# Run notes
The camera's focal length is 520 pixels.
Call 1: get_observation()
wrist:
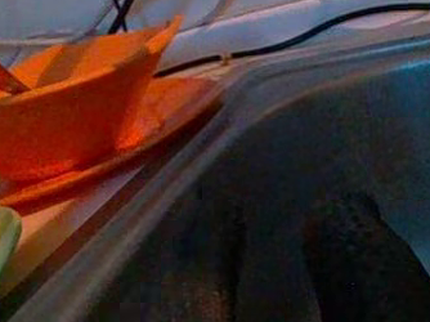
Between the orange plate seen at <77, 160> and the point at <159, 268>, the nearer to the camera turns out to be the point at <159, 268>.
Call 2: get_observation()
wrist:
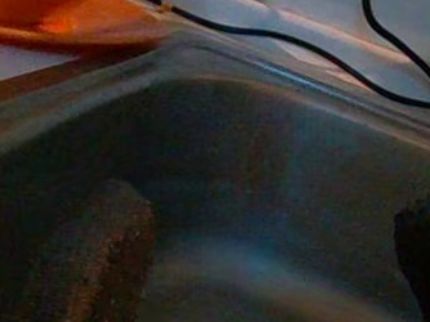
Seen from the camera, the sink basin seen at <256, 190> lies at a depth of four hundred twenty-one millimetres.
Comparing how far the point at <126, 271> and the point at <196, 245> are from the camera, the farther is the point at <196, 245>.
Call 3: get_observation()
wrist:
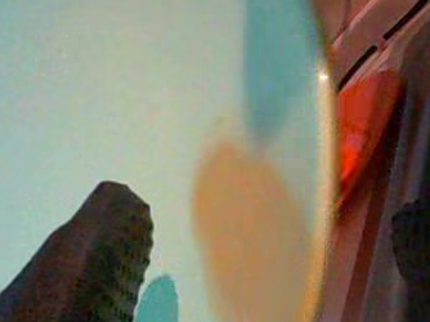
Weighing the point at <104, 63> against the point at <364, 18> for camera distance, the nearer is the point at <104, 63>.
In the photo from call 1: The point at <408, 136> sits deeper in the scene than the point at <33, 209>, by sixty-one millimetres.
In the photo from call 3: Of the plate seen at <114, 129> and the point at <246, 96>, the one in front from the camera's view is the point at <246, 96>.
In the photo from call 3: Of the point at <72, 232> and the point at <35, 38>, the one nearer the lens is the point at <72, 232>.
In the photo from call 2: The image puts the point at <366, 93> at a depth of four hundred forty-one millimetres.
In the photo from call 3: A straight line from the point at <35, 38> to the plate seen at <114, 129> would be sixty-two millimetres long.
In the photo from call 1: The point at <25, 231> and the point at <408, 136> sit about two hundred fifty-seven millimetres from each other.
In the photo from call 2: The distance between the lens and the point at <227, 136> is three hundred ninety-eight millimetres.
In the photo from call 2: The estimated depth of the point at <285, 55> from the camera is four hundred seventy-one millimetres.
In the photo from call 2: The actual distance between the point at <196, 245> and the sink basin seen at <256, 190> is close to sixty-six millimetres.
